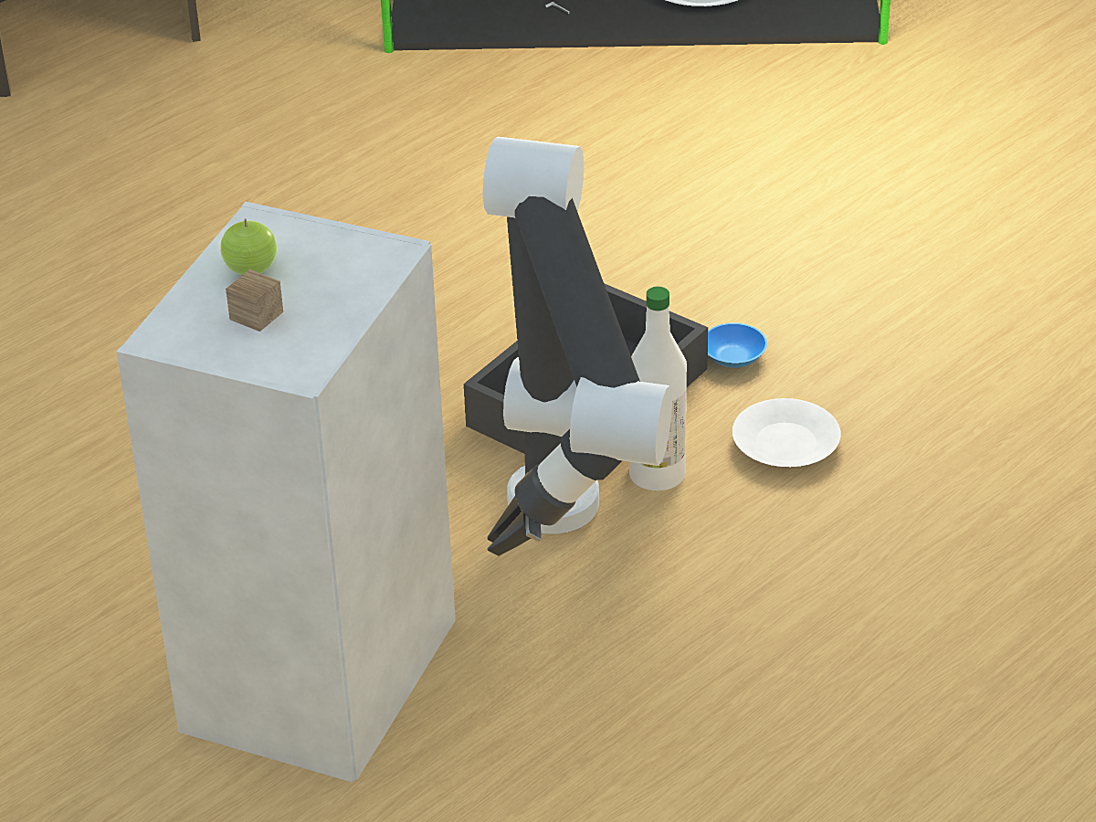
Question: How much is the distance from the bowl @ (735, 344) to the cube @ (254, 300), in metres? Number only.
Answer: 1.10

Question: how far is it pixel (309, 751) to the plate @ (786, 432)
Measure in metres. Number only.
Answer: 0.87

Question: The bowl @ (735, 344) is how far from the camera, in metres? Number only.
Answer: 3.72

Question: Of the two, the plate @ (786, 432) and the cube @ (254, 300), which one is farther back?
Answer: plate

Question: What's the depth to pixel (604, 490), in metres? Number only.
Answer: 3.48

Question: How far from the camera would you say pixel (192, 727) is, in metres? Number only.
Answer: 3.14

